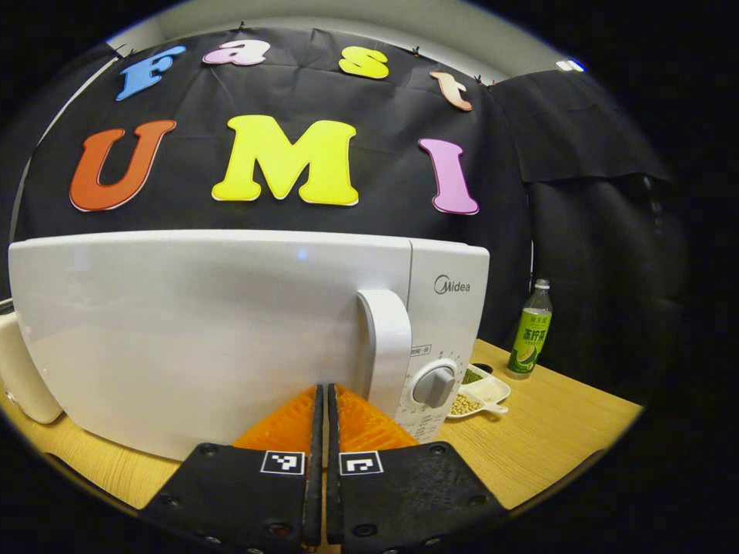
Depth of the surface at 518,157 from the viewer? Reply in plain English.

The camera is 30.0 inches from the surface at 518,157.

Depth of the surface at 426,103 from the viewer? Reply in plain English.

The camera is 23.9 inches from the surface at 426,103.

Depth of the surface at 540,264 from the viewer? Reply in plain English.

The camera is 29.5 inches from the surface at 540,264.

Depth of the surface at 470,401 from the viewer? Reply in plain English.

The camera is 11.2 inches from the surface at 470,401.

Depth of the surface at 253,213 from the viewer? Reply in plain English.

The camera is 17.8 inches from the surface at 253,213.

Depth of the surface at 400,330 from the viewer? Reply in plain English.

The camera is 4.6 inches from the surface at 400,330.

